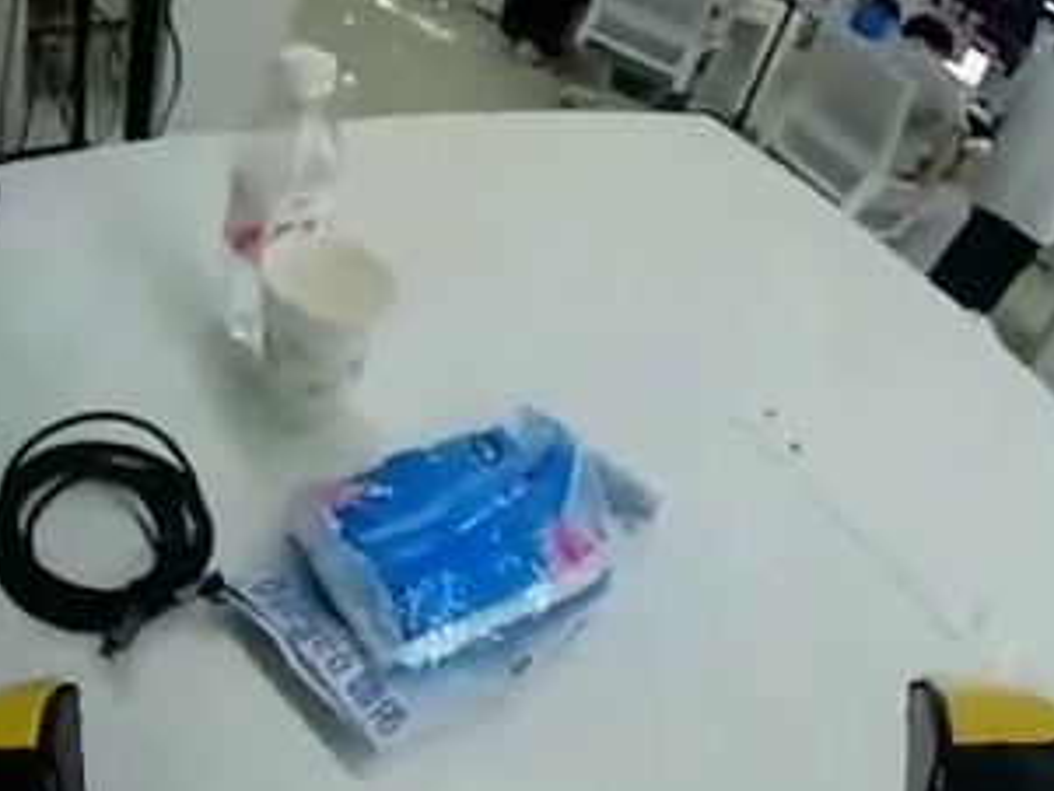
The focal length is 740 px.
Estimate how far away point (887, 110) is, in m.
2.044
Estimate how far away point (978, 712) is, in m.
0.083
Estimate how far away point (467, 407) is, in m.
0.449
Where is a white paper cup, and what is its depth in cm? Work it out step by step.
Location: (330, 292)
Opposite edges: (327, 232), (327, 397)
Span in the image = 397 - 232 = 165 px
Actual span ≈ 8.8 cm
Distance from the camera = focal length * actual span / span in the image = 740 * 8.8 / 165 = 39.5 cm
